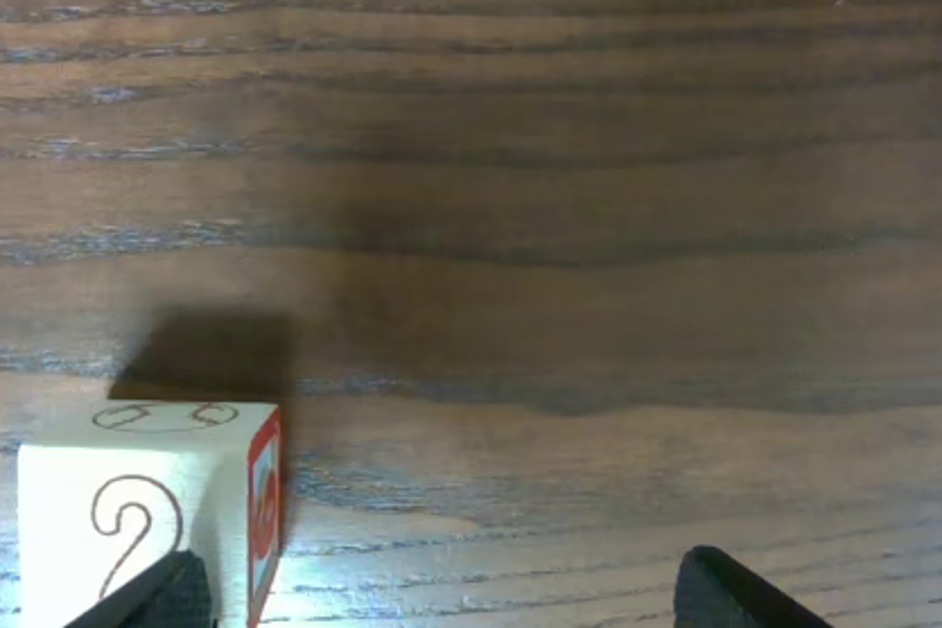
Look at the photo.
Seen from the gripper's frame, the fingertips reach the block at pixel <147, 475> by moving 38 millimetres to the left, 14 millimetres up and 9 millimetres forward.
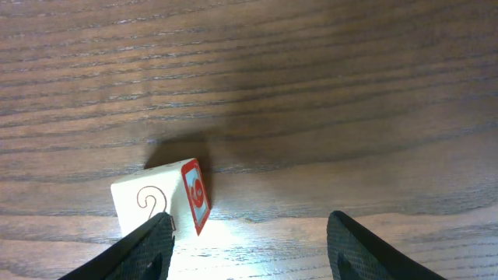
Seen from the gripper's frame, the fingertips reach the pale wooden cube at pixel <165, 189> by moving 33 millimetres to the left, 10 millimetres up and 12 millimetres forward.
